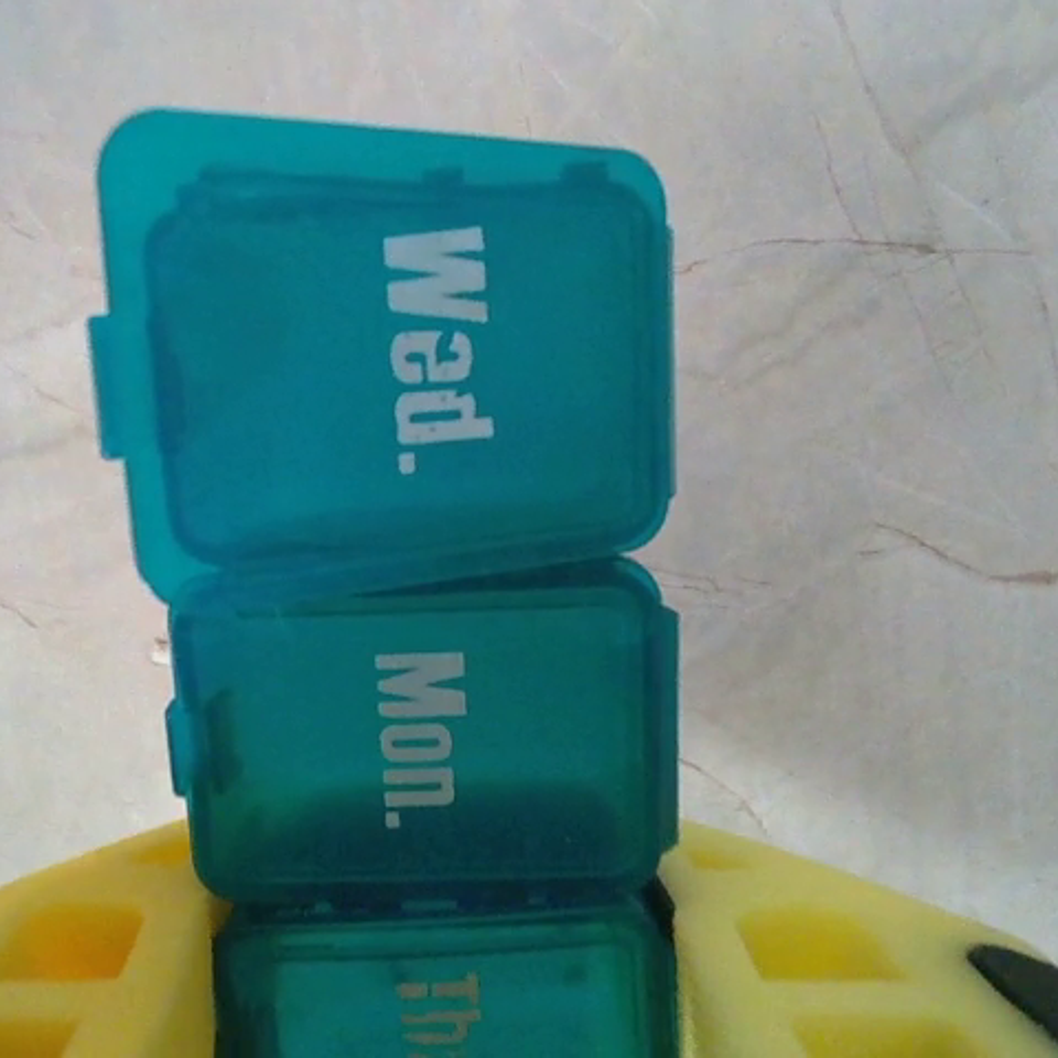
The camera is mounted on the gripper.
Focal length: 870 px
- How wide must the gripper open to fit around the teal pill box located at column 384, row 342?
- Approximately 4.2 cm
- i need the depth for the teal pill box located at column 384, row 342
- Approximately 6.3 cm
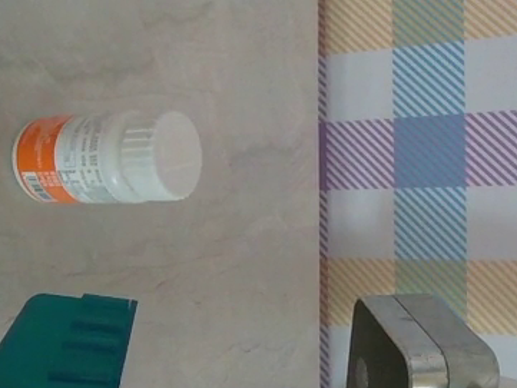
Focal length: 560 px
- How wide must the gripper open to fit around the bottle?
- Approximately 4.1 cm
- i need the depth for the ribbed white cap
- Approximately 24.5 cm
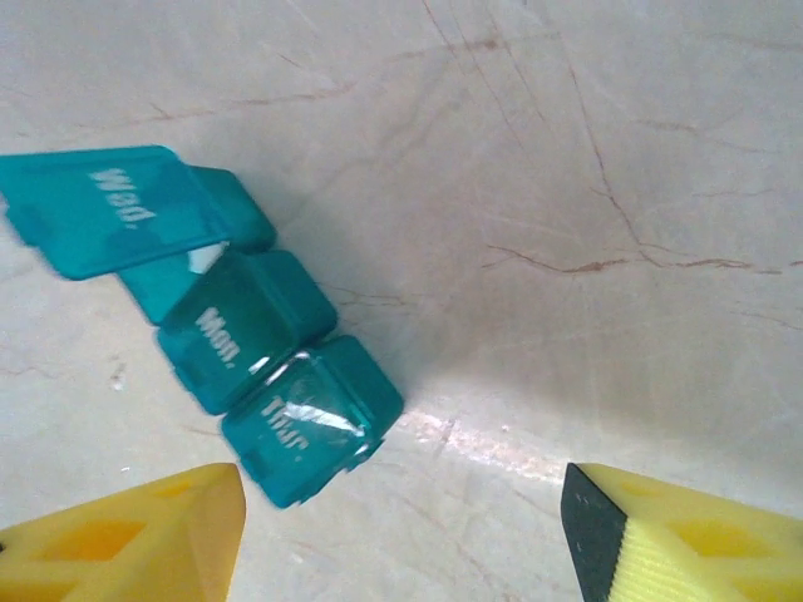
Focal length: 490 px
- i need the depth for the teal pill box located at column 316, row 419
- Approximately 11.5 cm
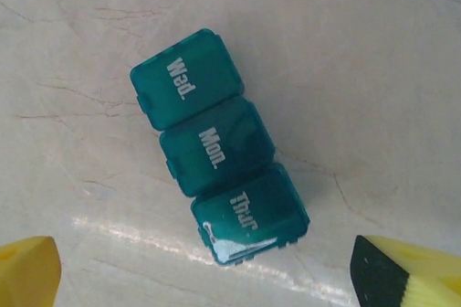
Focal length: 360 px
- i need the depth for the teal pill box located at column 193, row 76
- Approximately 14.0 cm
